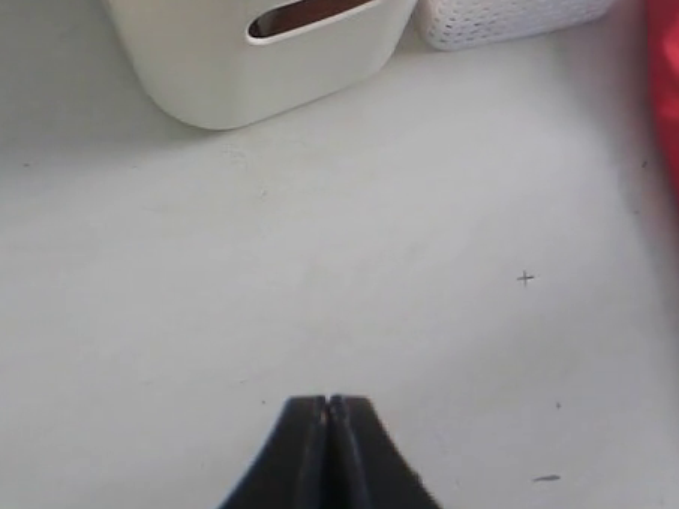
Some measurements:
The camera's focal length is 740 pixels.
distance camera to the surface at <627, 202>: 43.4 centimetres
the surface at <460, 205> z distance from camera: 42.0 centimetres
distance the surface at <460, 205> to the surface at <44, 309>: 23.0 centimetres
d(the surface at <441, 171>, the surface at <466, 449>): 15.5 centimetres
